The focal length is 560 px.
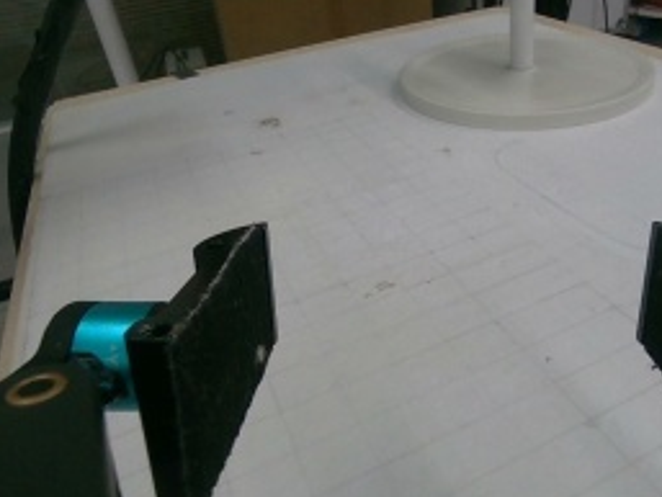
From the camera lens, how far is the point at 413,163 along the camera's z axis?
0.36 metres

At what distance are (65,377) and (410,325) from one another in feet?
0.60

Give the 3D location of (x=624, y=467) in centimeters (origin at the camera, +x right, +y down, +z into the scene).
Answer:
(9.4, 7.0, 17.0)

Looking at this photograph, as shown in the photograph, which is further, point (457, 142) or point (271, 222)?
point (457, 142)

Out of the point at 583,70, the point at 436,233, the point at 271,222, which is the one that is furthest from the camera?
the point at 583,70

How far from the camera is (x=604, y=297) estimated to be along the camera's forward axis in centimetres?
23.3

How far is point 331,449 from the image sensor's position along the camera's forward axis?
196 millimetres

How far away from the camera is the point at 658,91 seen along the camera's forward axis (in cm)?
40.3

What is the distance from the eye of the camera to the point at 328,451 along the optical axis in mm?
196

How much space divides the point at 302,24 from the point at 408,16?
0.38 m

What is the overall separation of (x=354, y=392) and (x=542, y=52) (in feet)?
1.29

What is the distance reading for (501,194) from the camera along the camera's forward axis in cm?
31.5

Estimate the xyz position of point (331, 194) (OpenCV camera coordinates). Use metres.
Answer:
(0.001, -0.033, 0.345)

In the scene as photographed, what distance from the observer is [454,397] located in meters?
0.20

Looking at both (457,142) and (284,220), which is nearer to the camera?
(284,220)

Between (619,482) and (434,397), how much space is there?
68 millimetres

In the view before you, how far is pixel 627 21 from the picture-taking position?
251.0 centimetres

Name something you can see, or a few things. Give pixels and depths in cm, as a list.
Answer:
- plate [524, 83]: 42.3 cm
